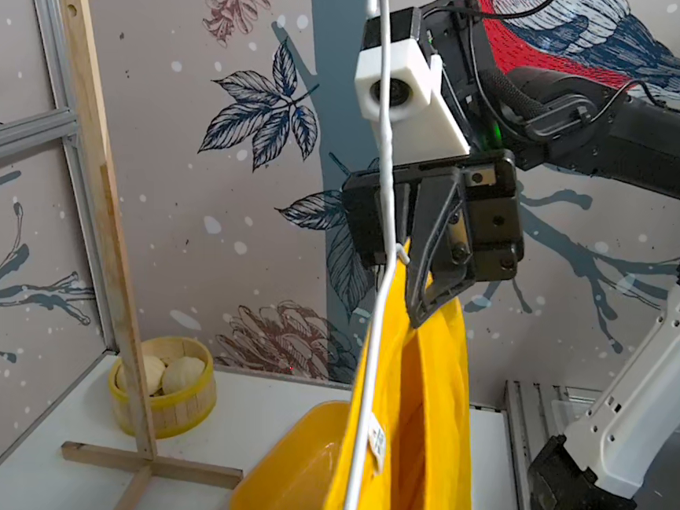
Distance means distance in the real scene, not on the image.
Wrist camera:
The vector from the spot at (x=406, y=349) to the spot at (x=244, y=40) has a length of 64.2 cm.
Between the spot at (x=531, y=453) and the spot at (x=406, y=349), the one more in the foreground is the spot at (x=406, y=349).
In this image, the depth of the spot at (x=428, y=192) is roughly 29.4 cm.
